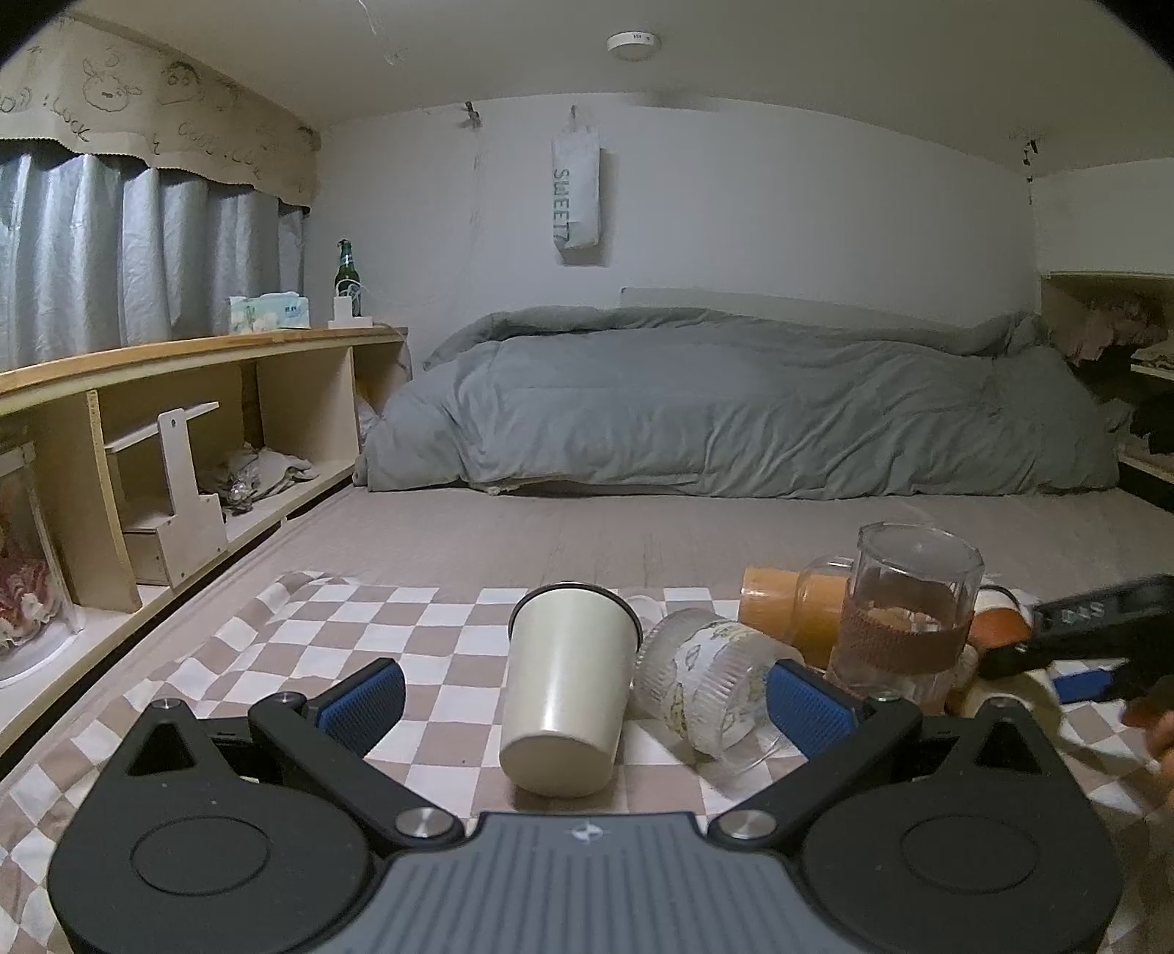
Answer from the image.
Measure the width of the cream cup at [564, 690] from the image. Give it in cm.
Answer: 6.6
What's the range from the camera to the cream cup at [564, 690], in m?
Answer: 0.259
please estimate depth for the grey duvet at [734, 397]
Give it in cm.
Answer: 102.3
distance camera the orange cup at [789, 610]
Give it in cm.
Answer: 31.5
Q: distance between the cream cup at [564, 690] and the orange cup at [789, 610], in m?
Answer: 0.148
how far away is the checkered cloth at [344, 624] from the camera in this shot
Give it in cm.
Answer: 41.0
